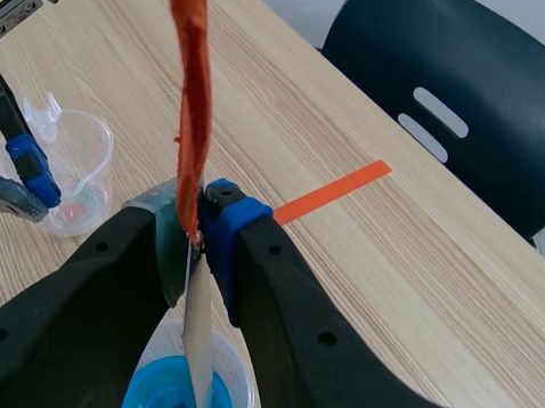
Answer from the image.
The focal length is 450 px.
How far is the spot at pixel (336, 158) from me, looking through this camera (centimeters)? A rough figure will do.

52cm

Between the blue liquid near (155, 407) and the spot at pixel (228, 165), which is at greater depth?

the spot at pixel (228, 165)

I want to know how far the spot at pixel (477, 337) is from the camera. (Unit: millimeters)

415mm

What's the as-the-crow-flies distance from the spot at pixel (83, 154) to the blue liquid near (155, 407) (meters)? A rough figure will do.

0.27m

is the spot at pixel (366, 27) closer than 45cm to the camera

no

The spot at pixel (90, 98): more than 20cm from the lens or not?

yes

